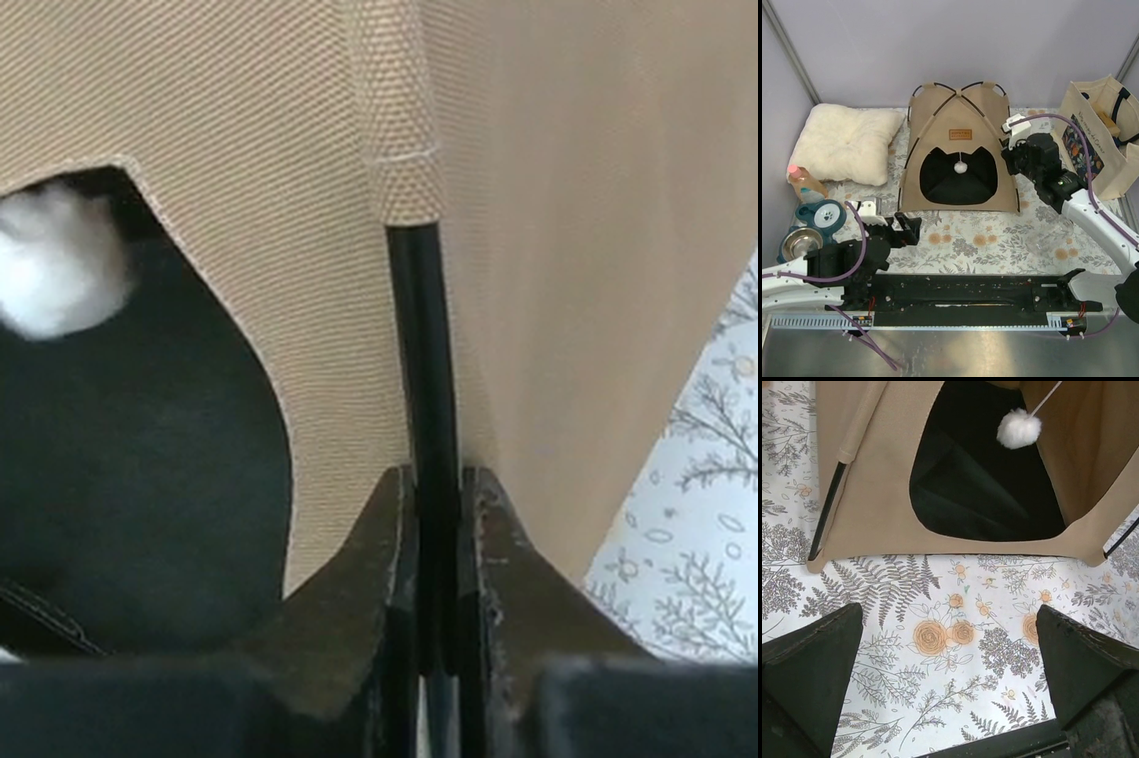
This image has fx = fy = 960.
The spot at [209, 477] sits 0.38 m from the camera.
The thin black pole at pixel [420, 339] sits 0.12 m from the camera.
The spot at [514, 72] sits 0.15 m from the camera.
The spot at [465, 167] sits 0.13 m from the camera.
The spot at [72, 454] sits 0.38 m from the camera.
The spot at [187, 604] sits 0.37 m from the camera.
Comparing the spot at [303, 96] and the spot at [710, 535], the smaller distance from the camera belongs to the spot at [303, 96].
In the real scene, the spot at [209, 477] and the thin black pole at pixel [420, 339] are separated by 0.27 m, point to point.
